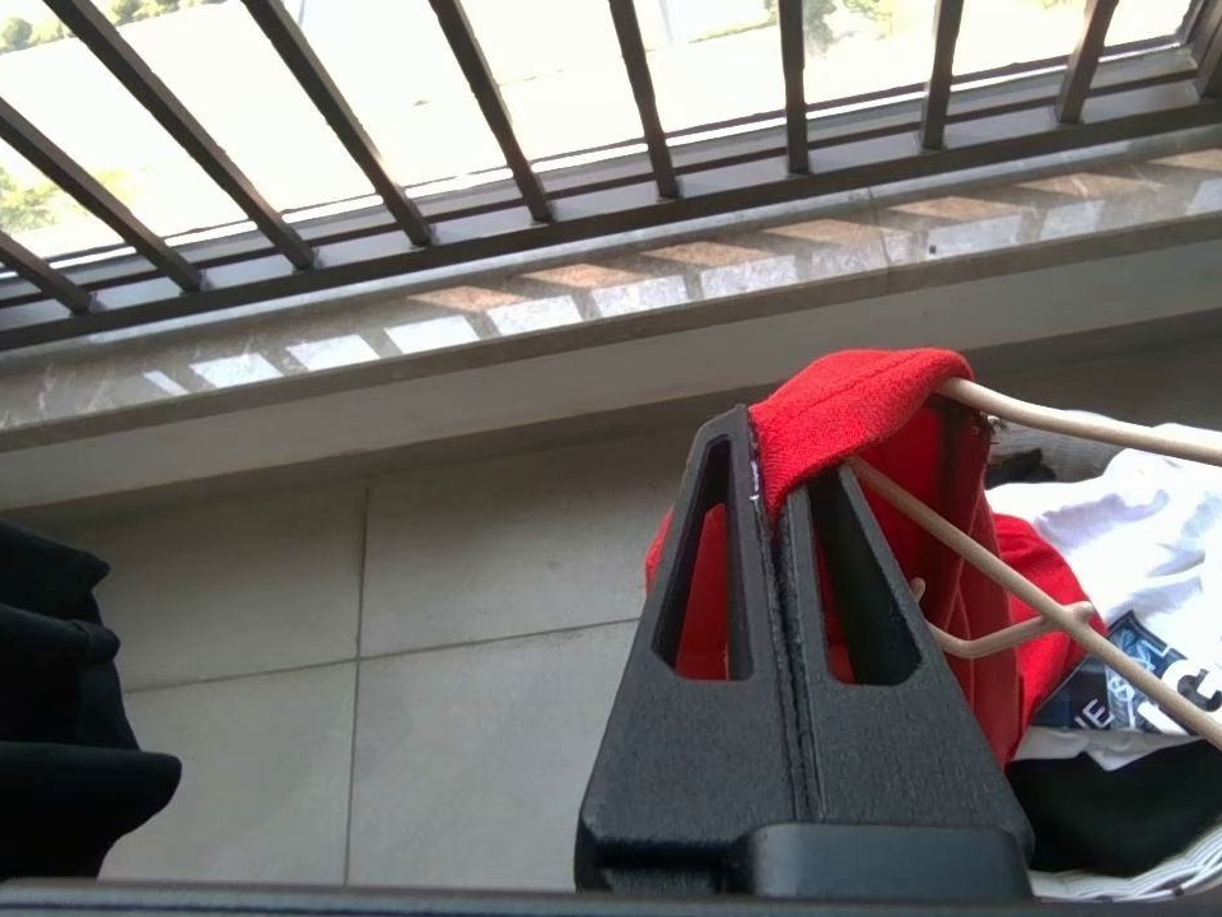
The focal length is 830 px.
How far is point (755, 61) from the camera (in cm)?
73.4
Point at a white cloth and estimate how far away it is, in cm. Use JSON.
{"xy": [1186, 539], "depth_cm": 58.2}
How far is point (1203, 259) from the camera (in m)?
0.85
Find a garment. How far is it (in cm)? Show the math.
Pixel: (1119, 817)
Opposite edges: (1127, 764), (1139, 873)
Size in pixels = √((1139 - 1127)² + (873 - 764)²) = 110 px
True size ≈ 7.0 cm
Depth = focal length · true size / size in pixels = 830 · 7.0 / 110 = 52.8 cm
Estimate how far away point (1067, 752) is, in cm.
56.6
